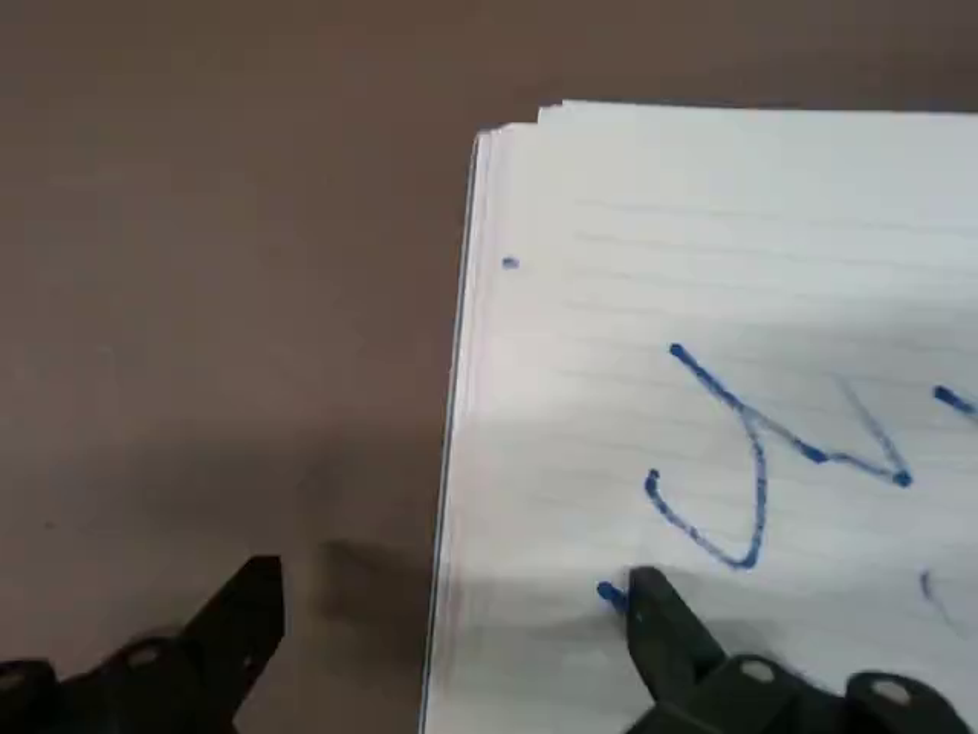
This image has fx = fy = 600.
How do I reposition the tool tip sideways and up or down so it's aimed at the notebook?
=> Jog 6.0cm to the right and 5.3cm up.
